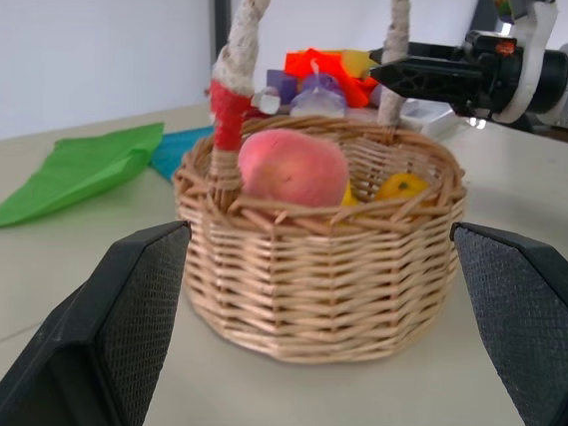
What's the camera depth reading for the peach at pixel <292, 167>? (Unit: mm) Tell me briefly.
217 mm, roughly.
hey which is further back, the basket at pixel <316, 284> or pixel <228, 65>
Tell me briefly.
The basket at pixel <316, 284> is more distant.
Estimate, in the real 3D scene, the distance from pixel <362, 83> to the peach at pixel <292, 167>. (Unit: mm) Tell me briefly.
approx 572 mm
What depth does the camera see pixel <47, 205> at? (Unit: mm) Tell me briefly.
The camera is 358 mm from pixel <47, 205>.
